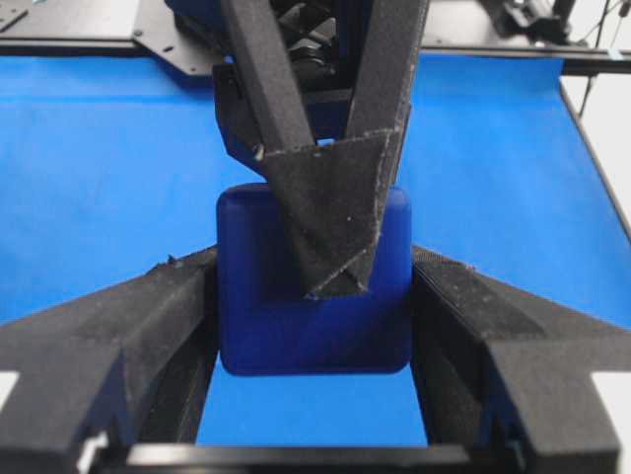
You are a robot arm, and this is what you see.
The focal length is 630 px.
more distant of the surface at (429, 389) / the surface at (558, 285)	the surface at (558, 285)
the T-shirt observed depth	no T-shirt visible
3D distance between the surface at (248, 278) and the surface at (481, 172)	42.4 cm
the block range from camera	14.6 cm
